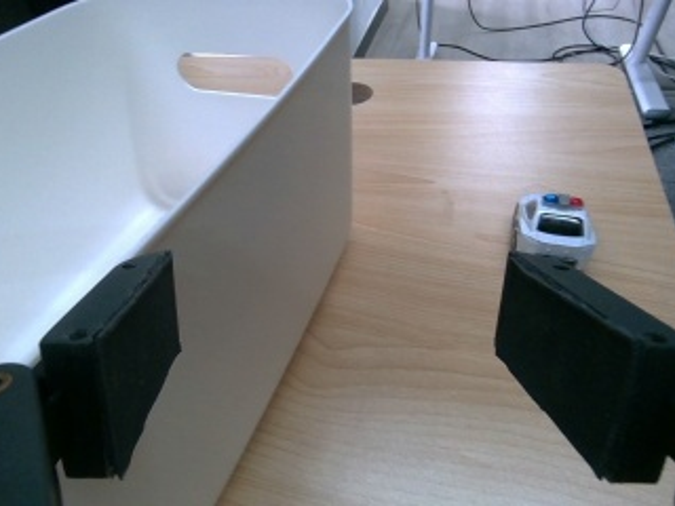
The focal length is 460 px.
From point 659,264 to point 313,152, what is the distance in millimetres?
223

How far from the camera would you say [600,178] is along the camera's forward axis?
0.347 m

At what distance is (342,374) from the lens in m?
0.244

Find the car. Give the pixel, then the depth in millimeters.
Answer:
(555, 224), 272 millimeters

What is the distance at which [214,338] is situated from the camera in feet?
0.504

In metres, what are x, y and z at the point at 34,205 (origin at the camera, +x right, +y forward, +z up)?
(-0.183, 0.260, 0.029)

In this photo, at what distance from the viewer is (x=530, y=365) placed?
0.302 feet

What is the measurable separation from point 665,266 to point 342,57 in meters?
0.226

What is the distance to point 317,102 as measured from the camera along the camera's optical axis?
0.629 ft

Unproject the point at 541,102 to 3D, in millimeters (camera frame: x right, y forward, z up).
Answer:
(181, 427, 135)

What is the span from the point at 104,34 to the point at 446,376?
0.971ft

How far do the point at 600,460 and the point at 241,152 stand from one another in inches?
4.24

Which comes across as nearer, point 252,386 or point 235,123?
point 252,386

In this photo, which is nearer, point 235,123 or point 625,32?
point 235,123

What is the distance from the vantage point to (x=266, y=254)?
180 mm

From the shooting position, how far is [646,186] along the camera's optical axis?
338 mm

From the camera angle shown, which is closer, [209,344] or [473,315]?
[209,344]

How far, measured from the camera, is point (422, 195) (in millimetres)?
344
